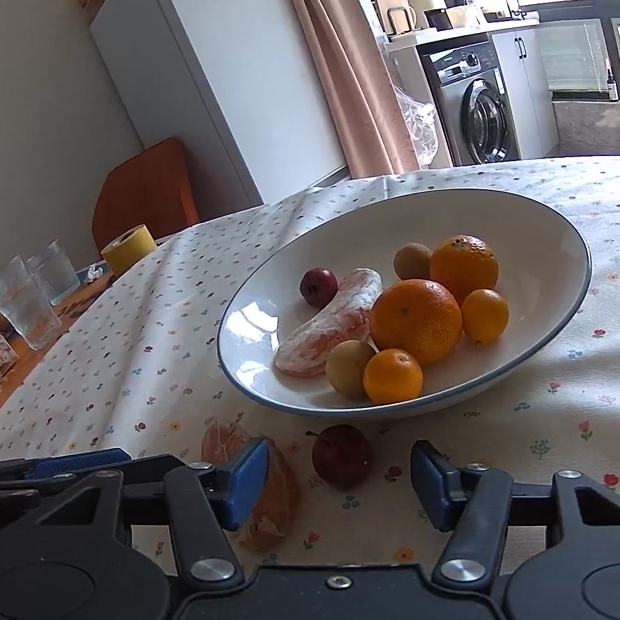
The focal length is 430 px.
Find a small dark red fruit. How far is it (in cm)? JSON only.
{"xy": [342, 455], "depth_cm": 17.2}
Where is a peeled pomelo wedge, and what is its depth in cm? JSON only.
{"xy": [327, 333], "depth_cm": 22.2}
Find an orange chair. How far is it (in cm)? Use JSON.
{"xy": [144, 190], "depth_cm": 112.7}
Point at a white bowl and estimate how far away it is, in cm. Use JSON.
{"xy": [555, 219], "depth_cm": 21.4}
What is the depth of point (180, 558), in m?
0.058
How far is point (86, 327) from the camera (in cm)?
44.4
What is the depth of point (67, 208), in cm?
115.3
